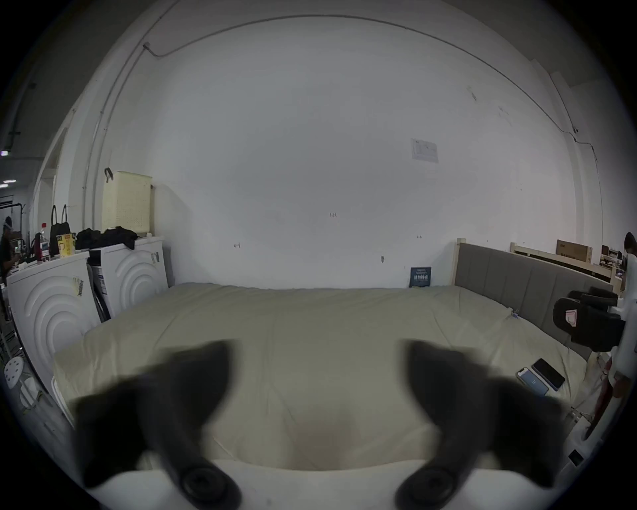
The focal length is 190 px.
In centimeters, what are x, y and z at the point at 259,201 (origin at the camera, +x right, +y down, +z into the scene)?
(-39.0, -35.7, 116.7)

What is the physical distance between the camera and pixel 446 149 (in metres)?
1.082

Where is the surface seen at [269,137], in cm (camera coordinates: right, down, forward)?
(-33.3, -79.9, 108.9)

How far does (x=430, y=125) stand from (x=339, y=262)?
128.0cm

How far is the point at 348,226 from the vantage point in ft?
3.920

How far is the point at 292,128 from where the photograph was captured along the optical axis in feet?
3.542

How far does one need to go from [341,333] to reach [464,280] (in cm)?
98.2

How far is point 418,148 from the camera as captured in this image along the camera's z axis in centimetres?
109.2

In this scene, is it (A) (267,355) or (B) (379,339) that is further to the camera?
(B) (379,339)

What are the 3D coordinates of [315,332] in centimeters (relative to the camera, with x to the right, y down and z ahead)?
(-1.2, 29.0, 67.8)

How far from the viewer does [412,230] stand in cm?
119.7

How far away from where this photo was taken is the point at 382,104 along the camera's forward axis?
3.391 ft

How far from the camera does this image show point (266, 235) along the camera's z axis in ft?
3.949

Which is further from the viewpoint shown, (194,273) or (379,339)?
(194,273)

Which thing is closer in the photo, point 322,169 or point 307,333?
point 307,333

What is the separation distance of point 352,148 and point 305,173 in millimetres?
356

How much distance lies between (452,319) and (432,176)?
38.86 inches

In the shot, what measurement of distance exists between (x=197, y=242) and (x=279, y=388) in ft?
3.989

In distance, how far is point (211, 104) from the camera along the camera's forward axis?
1015 mm

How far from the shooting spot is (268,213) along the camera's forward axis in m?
1.180

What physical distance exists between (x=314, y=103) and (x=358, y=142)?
437mm
